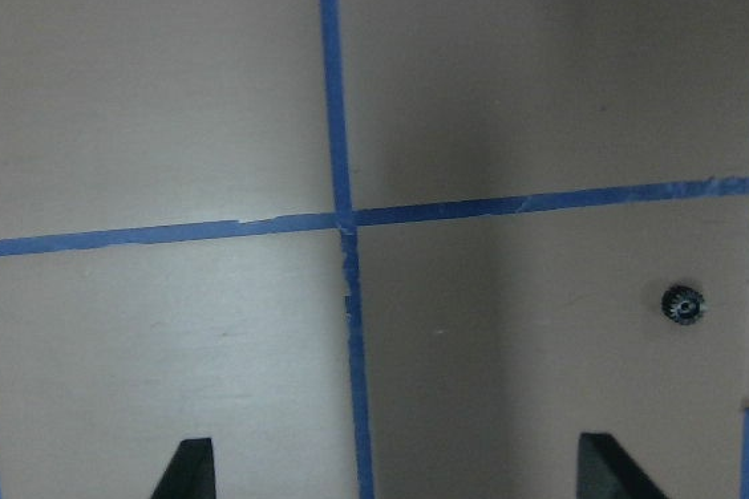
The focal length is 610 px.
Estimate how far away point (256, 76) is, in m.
0.32
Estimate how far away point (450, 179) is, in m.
0.33
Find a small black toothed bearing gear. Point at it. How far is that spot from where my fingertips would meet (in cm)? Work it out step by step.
Where the fingertips would meet: at (392, 449), depth ~ 16.0 cm
Small black toothed bearing gear: at (684, 307), depth ~ 34.3 cm
Ahead = object depth - fingertip depth = 34.3 - 16.0 = 18.3 cm
Right of the fingertips ~ 17.7 cm
Down from the fingertips ~ -1.3 cm
Straight-line distance = sqrt(ahead**2 + right**2 + down**2) = sqrt(18.3**2 + 17.7**2 + (-1.3)**2) = 25.5 cm
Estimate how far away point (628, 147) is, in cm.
32.8
